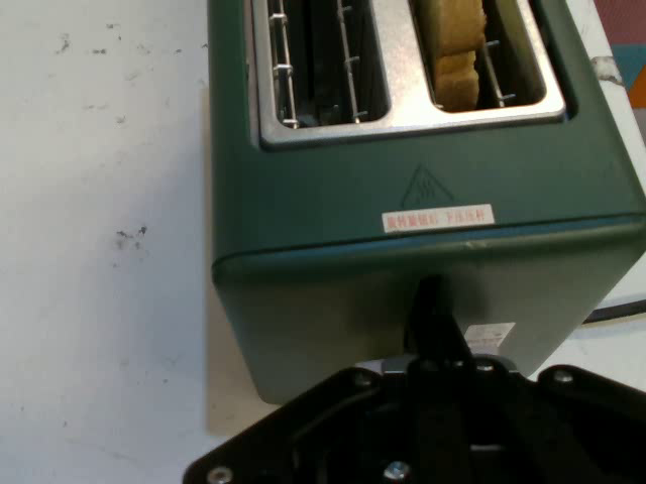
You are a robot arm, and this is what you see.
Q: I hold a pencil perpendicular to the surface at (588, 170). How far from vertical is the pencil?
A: roughly 5°
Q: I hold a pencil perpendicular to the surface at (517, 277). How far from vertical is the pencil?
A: roughly 89°
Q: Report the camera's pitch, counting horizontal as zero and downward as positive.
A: roughly 62°
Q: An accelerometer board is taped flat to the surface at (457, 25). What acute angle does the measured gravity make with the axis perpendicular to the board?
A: roughly 65°
